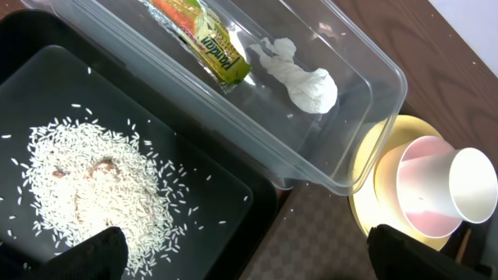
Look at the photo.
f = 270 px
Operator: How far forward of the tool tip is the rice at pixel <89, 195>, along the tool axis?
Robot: approximately 4.7 inches
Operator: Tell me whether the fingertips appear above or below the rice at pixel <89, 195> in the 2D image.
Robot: below
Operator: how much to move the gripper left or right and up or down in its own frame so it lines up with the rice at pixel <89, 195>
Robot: 5.4 inches to the left and 2.7 inches down
